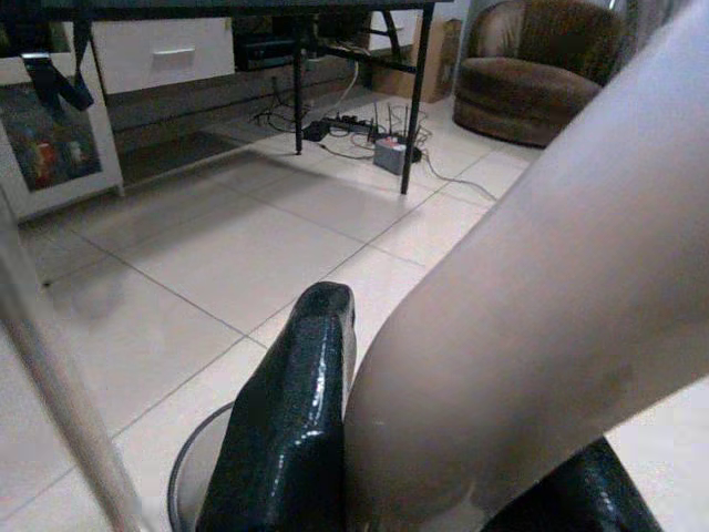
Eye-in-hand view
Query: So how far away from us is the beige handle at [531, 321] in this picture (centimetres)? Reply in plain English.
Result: Measured from the camera, the beige handle at [531, 321] is 6.1 centimetres away.
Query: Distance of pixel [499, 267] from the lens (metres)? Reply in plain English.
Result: In this image, the depth of pixel [499, 267] is roughly 0.064 metres.
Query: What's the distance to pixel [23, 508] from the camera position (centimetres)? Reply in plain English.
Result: Pixel [23, 508] has a depth from the camera of 67.1 centimetres.
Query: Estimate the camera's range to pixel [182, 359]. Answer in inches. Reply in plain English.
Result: The distance between the lens and pixel [182, 359] is 35.2 inches.
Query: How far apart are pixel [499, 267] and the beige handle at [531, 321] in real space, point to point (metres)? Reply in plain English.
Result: From pixel [499, 267] to the beige handle at [531, 321] it is 0.009 metres.
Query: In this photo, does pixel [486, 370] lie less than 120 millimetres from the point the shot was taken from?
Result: Yes.
